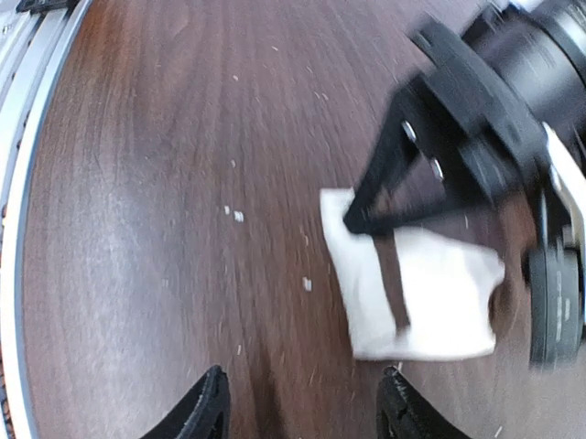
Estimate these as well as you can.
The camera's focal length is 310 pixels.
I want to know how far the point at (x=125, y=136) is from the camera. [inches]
6.3 in
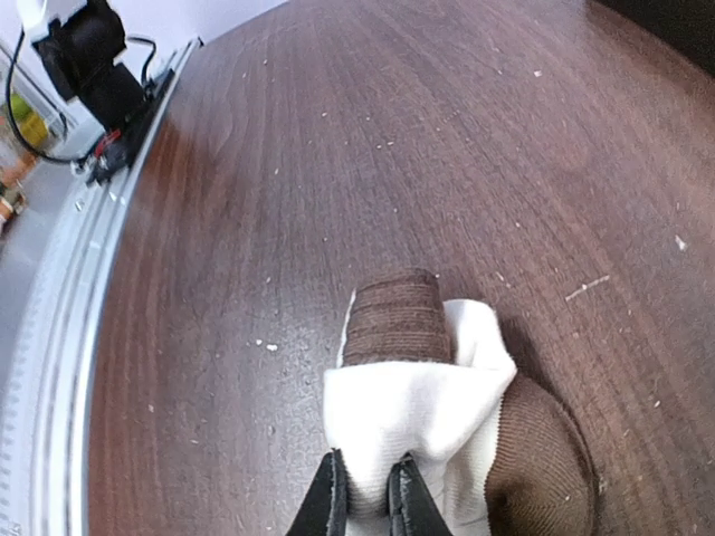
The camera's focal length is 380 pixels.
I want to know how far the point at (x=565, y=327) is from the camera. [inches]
4.3 in
